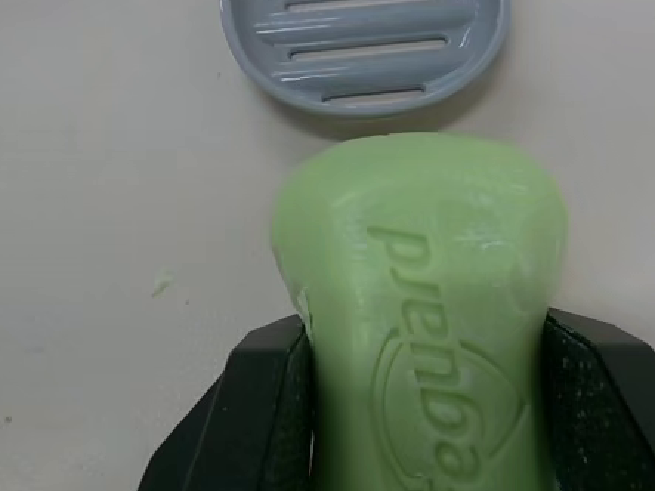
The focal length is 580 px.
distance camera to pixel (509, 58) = 11.7 cm
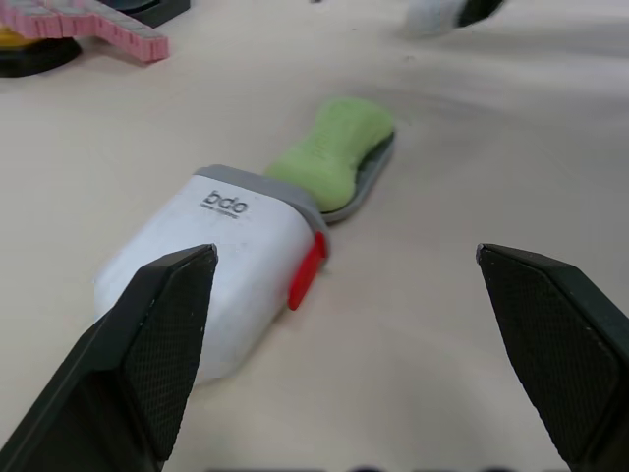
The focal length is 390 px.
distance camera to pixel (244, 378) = 14.7 cm
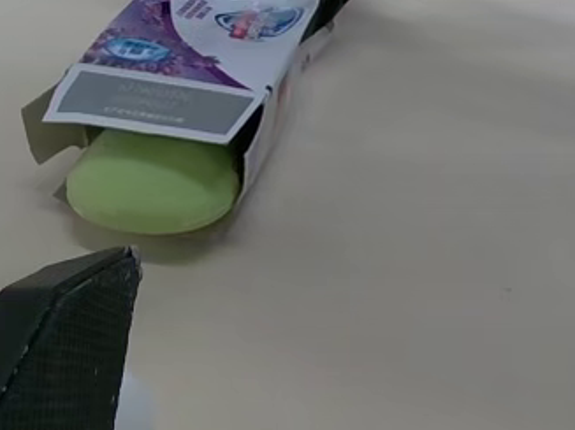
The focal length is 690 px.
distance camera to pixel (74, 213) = 21.6 cm
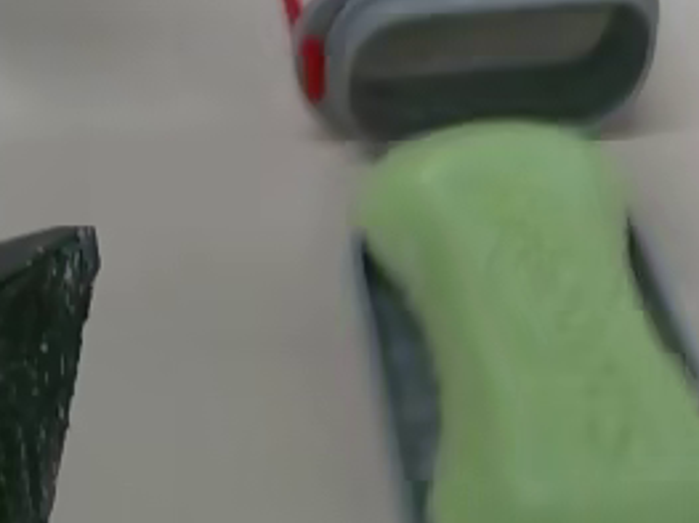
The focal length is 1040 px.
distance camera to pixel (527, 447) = 14.9 cm
